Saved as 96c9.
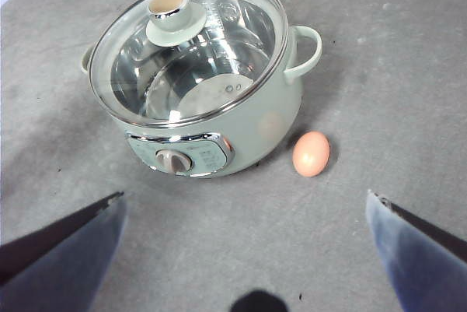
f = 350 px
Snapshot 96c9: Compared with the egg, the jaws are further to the left in the image.
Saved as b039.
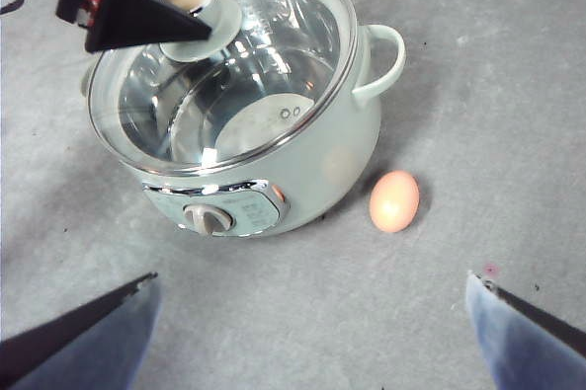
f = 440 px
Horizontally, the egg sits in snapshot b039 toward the right.
